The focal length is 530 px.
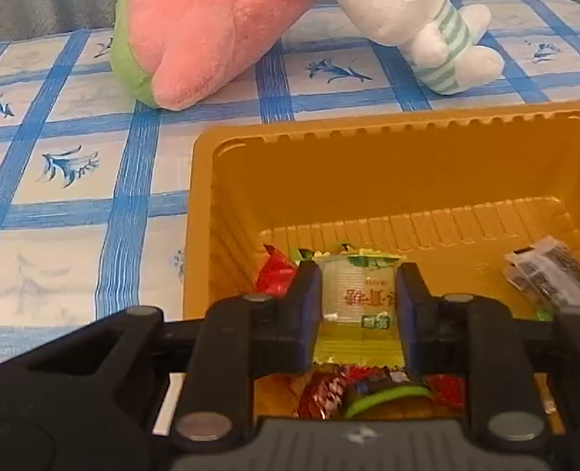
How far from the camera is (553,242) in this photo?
11.89 inches

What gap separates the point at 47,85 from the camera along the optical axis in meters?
0.500

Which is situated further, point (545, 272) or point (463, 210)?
point (463, 210)

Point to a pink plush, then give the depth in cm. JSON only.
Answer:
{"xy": [218, 20], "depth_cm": 37.9}

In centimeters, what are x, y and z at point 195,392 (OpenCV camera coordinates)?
(-1.4, 2.3, 7.4)

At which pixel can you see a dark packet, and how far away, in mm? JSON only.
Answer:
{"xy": [554, 274], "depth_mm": 279}

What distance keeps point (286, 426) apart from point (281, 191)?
0.886ft

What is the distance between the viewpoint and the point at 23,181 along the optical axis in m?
0.395

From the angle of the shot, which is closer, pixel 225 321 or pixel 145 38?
pixel 225 321

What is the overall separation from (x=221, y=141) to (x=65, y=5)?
45.2cm

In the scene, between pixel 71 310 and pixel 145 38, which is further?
pixel 145 38

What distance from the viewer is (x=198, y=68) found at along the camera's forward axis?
368mm

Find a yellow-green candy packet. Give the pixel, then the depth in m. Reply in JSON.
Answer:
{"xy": [357, 299], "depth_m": 0.151}

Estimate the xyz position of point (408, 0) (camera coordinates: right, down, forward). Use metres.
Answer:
(0.089, -0.178, 0.370)

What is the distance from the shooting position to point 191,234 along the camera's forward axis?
263mm

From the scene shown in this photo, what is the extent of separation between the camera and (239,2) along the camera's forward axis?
0.396m

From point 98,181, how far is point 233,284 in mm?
178

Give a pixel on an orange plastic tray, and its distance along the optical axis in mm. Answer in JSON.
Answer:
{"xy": [412, 149], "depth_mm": 320}

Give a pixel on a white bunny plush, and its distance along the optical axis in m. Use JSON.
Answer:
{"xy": [412, 13], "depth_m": 0.377}

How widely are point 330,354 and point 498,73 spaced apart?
1.105 feet

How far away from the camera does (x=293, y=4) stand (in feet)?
1.336

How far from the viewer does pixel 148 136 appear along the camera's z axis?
0.429 meters
